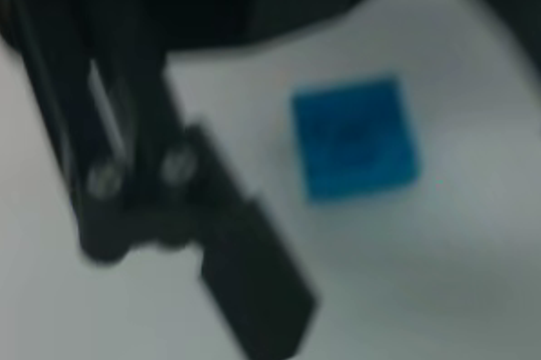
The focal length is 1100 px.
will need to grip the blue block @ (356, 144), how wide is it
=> It's about 1.2 inches across.
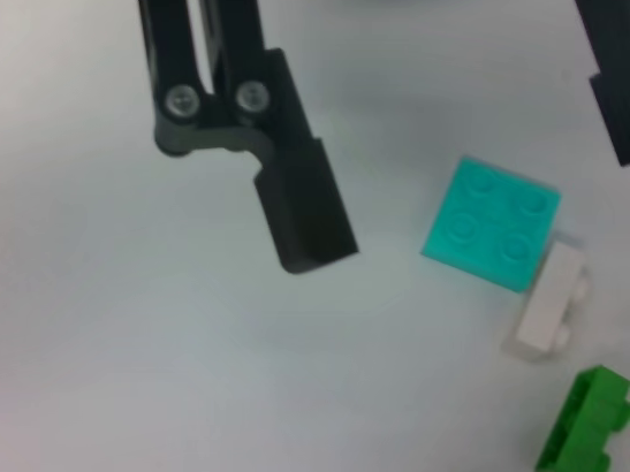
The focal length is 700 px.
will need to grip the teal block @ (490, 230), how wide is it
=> It's about 1.2 inches across.
